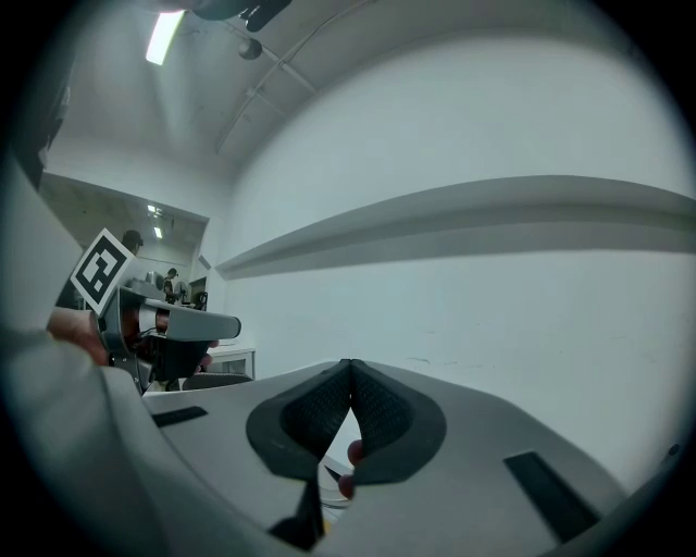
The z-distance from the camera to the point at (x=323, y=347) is 737 mm.
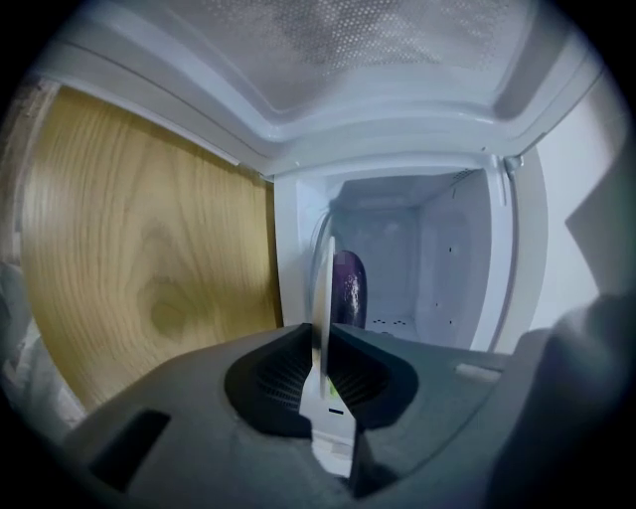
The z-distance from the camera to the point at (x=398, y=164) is 107 mm.
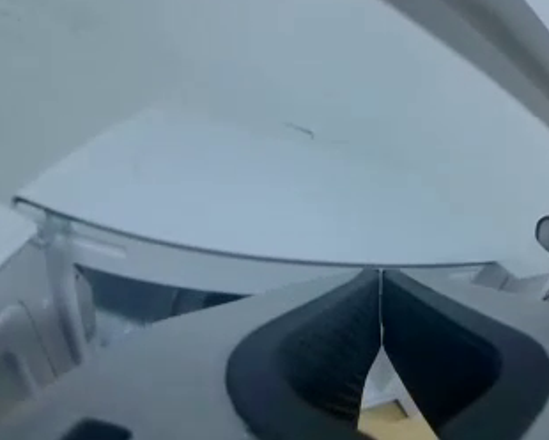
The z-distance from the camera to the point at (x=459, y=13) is 427 mm.
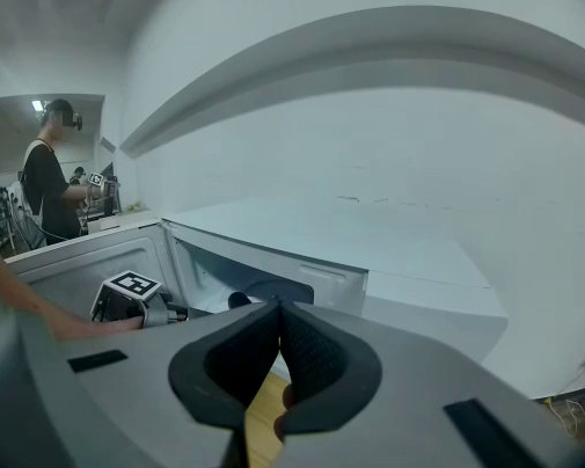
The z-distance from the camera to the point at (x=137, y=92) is 788 mm.
